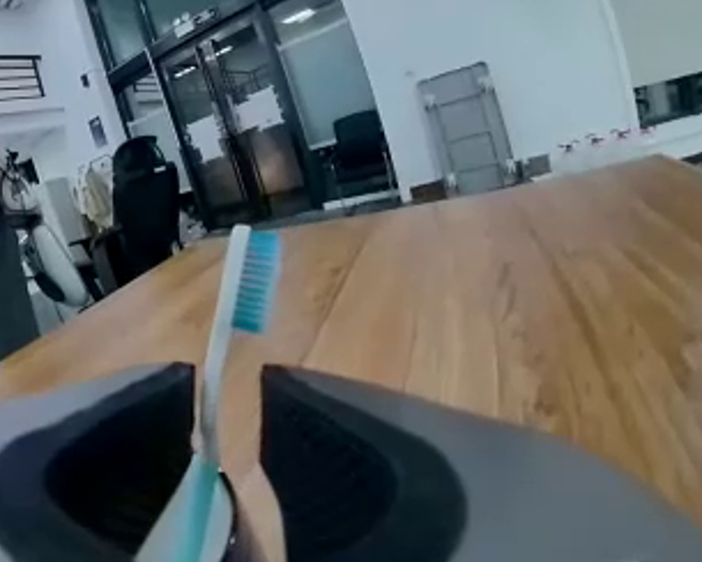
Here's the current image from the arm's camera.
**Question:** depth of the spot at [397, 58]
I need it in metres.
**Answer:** 2.96

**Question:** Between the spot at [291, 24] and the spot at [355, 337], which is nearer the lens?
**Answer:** spot at [355, 337]

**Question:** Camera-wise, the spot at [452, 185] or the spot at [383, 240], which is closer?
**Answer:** spot at [383, 240]

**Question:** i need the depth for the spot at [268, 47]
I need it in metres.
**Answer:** 3.24

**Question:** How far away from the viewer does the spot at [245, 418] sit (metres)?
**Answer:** 0.27

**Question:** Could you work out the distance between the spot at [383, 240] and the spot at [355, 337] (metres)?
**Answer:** 0.24

